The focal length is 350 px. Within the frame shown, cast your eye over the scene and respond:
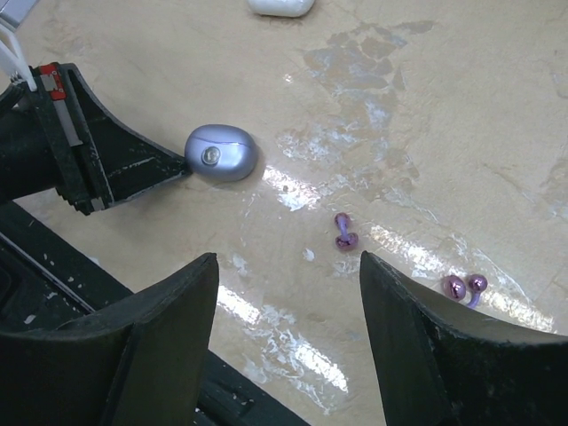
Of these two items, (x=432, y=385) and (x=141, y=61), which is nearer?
(x=432, y=385)

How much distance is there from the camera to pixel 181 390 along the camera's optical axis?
0.10m

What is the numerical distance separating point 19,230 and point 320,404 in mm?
337

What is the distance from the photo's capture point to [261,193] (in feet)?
0.99

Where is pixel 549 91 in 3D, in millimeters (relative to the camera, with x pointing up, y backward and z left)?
(99, -269, -202)

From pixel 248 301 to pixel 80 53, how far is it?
1.109ft

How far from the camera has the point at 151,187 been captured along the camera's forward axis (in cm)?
28.6

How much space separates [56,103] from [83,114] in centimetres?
2.6

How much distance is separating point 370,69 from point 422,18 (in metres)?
0.07

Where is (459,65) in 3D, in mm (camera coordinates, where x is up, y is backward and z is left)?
(128, -289, -141)

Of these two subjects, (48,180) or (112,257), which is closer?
(48,180)

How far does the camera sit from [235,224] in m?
0.30

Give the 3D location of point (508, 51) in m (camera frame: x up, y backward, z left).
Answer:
(0.137, -0.283, -0.178)

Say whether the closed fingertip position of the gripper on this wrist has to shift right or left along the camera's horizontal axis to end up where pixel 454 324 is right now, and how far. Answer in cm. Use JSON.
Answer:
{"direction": "right", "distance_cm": 3.7}

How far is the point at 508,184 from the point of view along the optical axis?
0.26 m

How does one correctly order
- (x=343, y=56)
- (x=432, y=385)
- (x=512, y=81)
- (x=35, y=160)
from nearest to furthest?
(x=432, y=385), (x=35, y=160), (x=512, y=81), (x=343, y=56)

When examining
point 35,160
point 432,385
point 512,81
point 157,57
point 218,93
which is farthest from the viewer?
point 157,57

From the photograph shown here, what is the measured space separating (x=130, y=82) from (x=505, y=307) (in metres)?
0.40

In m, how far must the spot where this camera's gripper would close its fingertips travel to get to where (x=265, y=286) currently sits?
0.14

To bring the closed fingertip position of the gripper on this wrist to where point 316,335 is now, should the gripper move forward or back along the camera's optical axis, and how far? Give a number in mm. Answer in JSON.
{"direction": "forward", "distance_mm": 118}

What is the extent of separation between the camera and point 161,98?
0.35 metres

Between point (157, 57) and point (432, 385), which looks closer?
point (432, 385)

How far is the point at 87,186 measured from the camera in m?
0.24

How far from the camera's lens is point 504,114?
10.73 inches

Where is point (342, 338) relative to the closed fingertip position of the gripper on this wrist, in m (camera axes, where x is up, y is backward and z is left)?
(-0.073, -0.114, -0.040)

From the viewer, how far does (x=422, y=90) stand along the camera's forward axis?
0.29 m

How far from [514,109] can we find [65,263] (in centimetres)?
41.7
